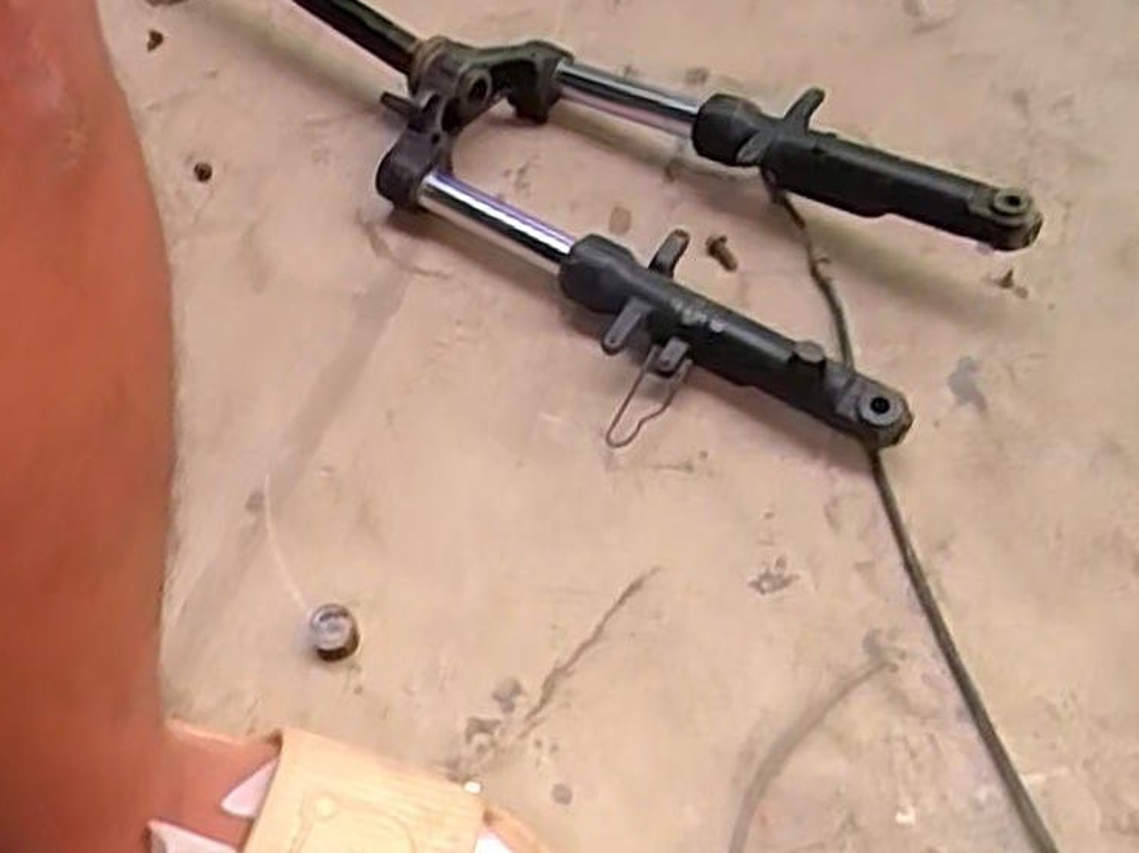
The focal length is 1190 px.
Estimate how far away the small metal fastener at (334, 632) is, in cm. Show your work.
Endpoints: (334, 603), (334, 662)
Physical size ~ 3.0 cm
Size in pixels = 662 - 603 = 59 px
Distance from the camera = focal length * physical size / size in pixels = 1190 * 3.0 / 59 = 60.5 cm
